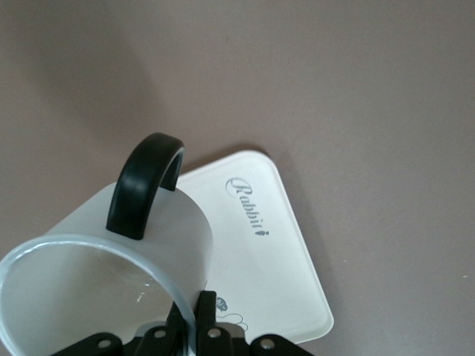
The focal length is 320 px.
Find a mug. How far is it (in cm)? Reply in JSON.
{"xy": [109, 271], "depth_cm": 20.6}
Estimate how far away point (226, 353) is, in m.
0.104
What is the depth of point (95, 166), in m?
0.371
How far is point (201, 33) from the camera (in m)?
0.305
